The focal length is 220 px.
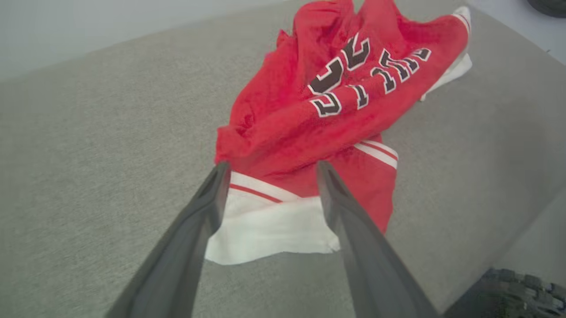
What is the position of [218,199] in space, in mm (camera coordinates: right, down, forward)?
(-23, 18, 81)

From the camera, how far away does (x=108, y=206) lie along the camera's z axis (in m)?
0.191

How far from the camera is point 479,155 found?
0.243 metres

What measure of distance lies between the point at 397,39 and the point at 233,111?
0.747ft

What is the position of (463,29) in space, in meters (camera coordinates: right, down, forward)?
(0.202, -0.136, 0.227)

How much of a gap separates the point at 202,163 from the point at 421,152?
23.6 cm

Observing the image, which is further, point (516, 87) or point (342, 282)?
point (516, 87)

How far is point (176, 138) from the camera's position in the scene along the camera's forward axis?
228 millimetres

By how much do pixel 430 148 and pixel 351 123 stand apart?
4.52 inches

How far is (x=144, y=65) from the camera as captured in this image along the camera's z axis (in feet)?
0.972

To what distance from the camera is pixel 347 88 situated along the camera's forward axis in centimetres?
19.1

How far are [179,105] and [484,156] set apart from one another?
362 mm

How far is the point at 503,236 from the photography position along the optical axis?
20.3cm

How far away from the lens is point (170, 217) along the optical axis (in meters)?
0.189

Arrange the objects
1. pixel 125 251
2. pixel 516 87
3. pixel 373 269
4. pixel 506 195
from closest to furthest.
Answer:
pixel 373 269, pixel 125 251, pixel 506 195, pixel 516 87

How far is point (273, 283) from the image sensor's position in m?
0.175

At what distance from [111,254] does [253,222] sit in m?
0.121

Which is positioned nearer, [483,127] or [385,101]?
[385,101]

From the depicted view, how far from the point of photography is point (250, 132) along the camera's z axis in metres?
0.184

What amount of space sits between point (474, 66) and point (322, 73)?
280 mm

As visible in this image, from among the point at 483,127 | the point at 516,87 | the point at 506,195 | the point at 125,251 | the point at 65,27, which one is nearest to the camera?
the point at 125,251

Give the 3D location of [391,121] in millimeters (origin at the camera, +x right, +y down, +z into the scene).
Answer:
(107, -30, 207)

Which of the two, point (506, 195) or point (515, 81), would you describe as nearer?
point (506, 195)
